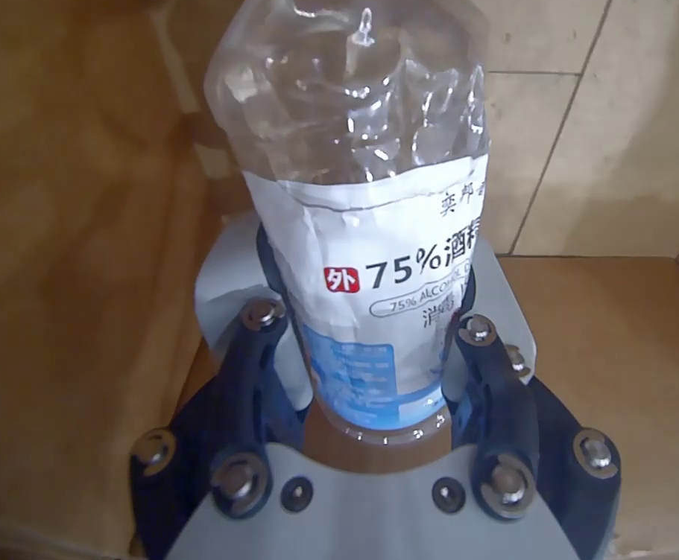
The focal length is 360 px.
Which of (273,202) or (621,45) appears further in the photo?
(621,45)

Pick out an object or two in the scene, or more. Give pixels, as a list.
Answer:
- clear plastic bottle [352,94]

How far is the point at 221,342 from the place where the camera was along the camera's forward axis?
10.1 cm

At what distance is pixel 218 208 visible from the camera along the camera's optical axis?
206 mm

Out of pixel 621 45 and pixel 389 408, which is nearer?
pixel 389 408

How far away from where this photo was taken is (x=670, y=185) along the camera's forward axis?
18.6cm

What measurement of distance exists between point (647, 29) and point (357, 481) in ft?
0.686

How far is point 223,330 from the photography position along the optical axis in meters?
0.102

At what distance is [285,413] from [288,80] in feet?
0.237

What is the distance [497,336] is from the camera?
87 millimetres

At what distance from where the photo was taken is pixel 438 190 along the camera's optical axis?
0.225ft

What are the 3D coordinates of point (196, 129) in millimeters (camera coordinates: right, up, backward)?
(-69, 73, -171)

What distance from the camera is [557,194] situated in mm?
189

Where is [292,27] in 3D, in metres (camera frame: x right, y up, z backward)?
(-0.009, 0.045, -0.059)

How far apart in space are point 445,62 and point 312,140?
0.029 meters

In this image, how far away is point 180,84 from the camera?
154 mm

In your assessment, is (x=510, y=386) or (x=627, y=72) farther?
(x=627, y=72)

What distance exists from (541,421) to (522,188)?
0.492ft
